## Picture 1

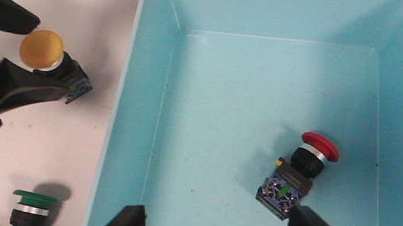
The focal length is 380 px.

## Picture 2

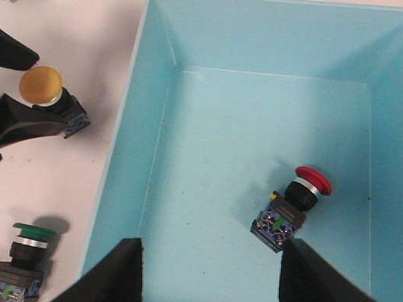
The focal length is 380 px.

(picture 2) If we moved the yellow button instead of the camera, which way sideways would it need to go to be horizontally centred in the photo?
right
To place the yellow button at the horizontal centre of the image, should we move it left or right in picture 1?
right
